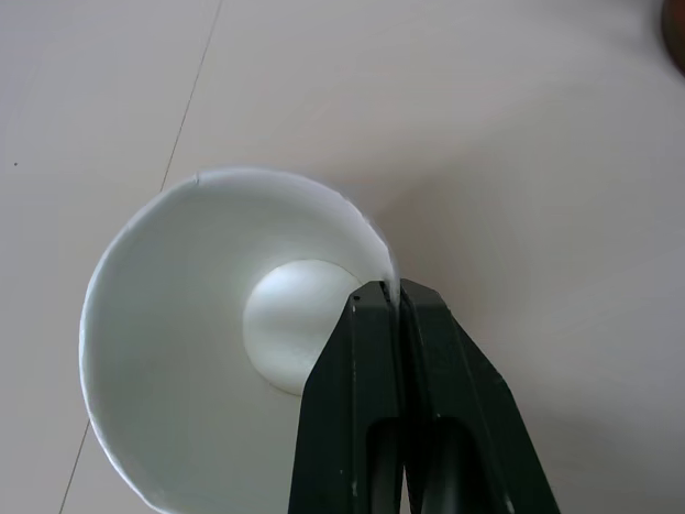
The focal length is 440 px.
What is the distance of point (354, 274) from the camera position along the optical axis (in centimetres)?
14.5

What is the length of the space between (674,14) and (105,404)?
25.1 centimetres

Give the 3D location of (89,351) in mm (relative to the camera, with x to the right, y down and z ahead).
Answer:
(-55, 21, 93)

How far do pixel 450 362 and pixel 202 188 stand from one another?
62mm

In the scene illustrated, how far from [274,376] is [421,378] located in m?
0.10

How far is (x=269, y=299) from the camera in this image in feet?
0.49

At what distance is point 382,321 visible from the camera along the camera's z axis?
73 mm

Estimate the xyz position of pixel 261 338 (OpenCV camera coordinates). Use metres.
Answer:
(-0.028, 0.028, 0.151)

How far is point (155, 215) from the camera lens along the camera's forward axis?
95mm

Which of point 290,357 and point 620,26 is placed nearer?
point 290,357

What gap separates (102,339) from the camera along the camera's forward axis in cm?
9.5

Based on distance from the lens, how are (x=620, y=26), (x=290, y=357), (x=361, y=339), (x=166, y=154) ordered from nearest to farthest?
(x=361, y=339) → (x=290, y=357) → (x=620, y=26) → (x=166, y=154)

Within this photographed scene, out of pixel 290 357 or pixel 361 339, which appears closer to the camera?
pixel 361 339

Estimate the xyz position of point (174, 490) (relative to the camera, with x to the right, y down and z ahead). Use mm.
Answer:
(-34, 48, 87)

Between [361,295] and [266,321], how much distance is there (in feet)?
0.25

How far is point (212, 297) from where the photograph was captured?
0.451 ft

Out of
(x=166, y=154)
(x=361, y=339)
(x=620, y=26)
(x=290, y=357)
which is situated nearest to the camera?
(x=361, y=339)

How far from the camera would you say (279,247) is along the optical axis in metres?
0.14

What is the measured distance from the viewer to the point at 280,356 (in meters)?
0.15

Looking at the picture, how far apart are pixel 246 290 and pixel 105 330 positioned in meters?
0.06

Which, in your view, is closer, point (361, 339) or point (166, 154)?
point (361, 339)

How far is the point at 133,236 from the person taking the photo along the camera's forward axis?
0.10 meters
